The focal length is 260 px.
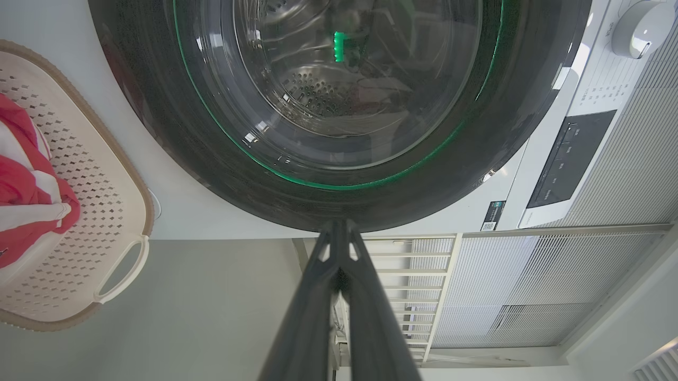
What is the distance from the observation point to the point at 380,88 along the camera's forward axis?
13.77 inches

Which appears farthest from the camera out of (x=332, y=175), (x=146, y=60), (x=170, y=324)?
(x=170, y=324)

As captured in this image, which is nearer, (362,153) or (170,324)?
(362,153)

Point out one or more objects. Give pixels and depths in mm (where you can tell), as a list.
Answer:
- dark control panel (571, 159): 368 mm
- round knob (639, 26)

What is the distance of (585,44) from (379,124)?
249 mm

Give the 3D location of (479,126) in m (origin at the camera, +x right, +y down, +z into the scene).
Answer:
(0.170, -0.068, 0.309)

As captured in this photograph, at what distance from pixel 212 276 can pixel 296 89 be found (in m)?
0.712

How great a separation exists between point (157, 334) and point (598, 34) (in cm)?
93.5

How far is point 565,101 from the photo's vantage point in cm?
31.6

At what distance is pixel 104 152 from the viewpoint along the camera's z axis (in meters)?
0.359

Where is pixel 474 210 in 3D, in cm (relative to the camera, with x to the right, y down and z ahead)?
(22.3, 4.6, 42.2)

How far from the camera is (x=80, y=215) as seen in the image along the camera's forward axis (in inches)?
15.32

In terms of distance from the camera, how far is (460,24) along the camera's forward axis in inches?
11.25

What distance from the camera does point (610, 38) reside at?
274 millimetres

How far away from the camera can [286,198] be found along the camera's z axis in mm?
378

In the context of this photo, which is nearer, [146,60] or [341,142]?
[146,60]

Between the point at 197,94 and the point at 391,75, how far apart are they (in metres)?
0.241

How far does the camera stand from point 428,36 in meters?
0.309
